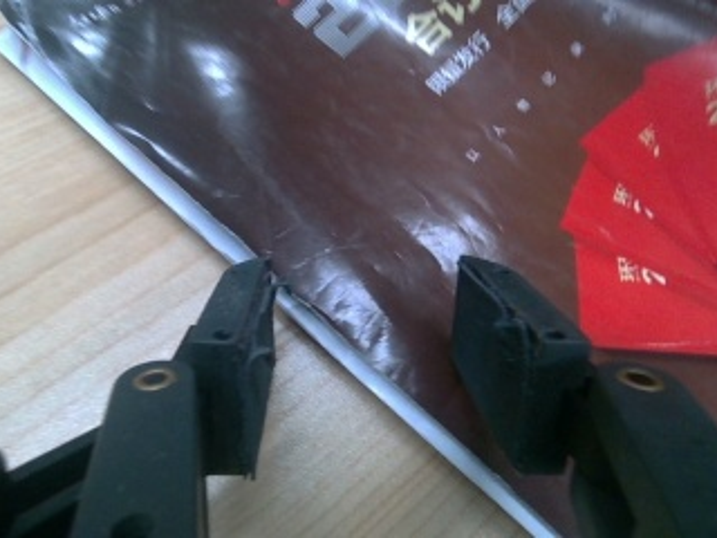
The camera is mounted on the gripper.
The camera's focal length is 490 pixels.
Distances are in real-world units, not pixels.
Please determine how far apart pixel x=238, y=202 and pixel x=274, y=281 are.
2 centimeters.
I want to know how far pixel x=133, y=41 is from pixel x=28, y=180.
5 centimeters.
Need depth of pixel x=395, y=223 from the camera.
11 centimeters.
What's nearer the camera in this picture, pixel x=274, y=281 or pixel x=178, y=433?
Pixel x=178, y=433.
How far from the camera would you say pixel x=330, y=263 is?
10 centimeters.
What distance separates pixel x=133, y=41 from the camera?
13 centimeters.
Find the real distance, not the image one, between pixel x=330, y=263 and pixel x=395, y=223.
2 centimeters.
